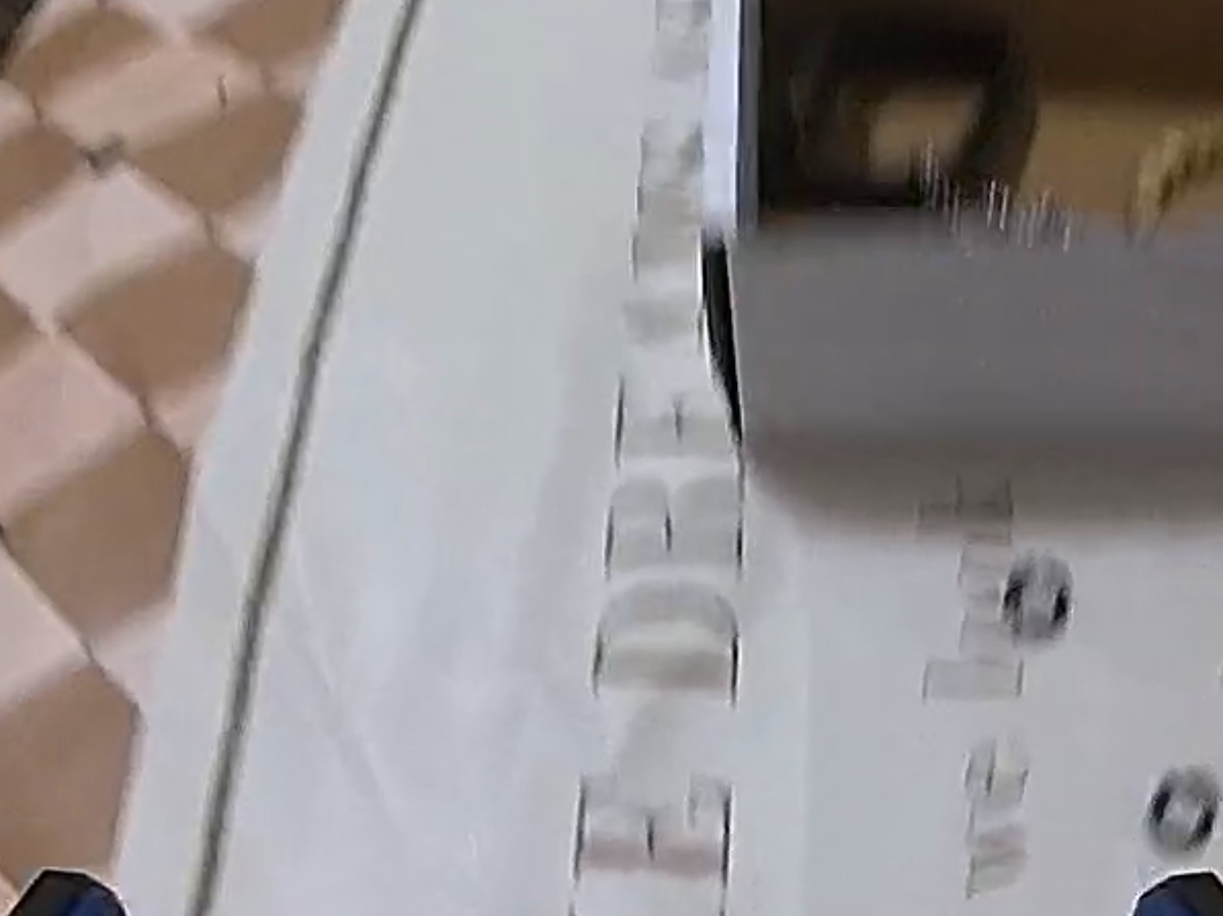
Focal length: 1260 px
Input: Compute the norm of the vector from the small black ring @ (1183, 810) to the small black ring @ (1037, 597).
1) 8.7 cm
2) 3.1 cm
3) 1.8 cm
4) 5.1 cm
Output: 4
